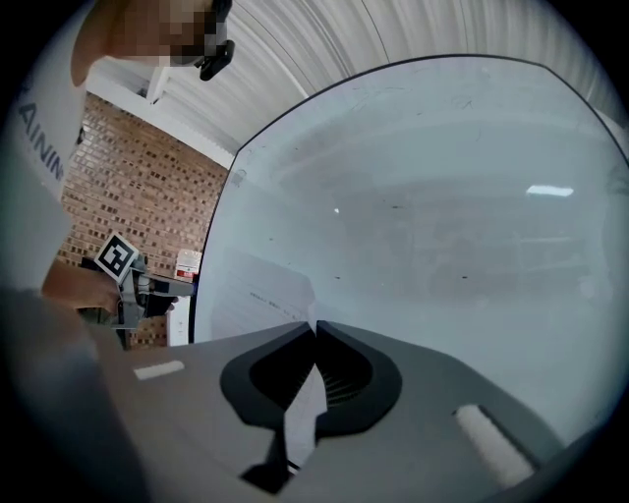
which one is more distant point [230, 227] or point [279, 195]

Point [230, 227]

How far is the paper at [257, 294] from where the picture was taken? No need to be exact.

About 232 mm

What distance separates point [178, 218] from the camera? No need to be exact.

About 1143 mm

